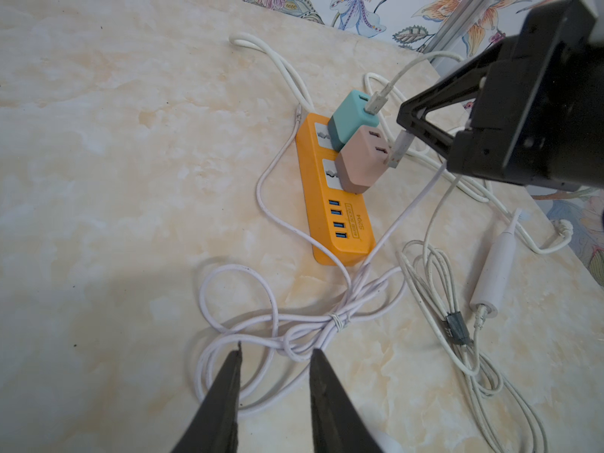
Input: The spot at pixel (362, 28) is how far from the camera?
Output: 572 millimetres
Input: Would you say the spot at pixel (556, 331) or the spot at pixel (77, 145) is farther from the camera?
Output: the spot at pixel (556, 331)
Input: How far from the camera would you say the spot at pixel (299, 286) is?
Output: 220 millimetres
Input: depth from camera for the spot at pixel (21, 75)
Output: 187 millimetres
Input: Order the spot at pixel (287, 163) and the spot at pixel (567, 322) by distance to the camera: which is closest?
Output: the spot at pixel (287, 163)
Input: Between the spot at pixel (362, 28) and the spot at pixel (287, 163), how far is it?
Output: 480 millimetres
